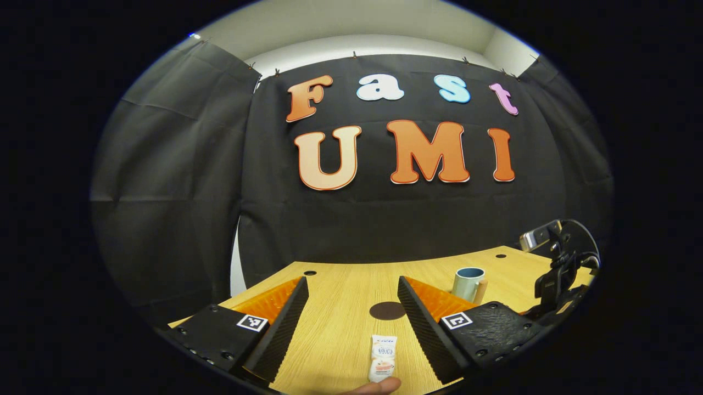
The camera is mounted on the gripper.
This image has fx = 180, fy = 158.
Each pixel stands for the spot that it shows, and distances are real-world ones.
Measured point to point, the spot at pixel (364, 302) and the spot at pixel (283, 240) are 238 millimeters apart.
The depth of the spot at pixel (292, 102) is 367 millimeters.
The range from the camera to the spot at pixel (283, 240) is 370 millimeters.
From the look of it, the spot at pixel (283, 74) is 392 millimeters from the camera.
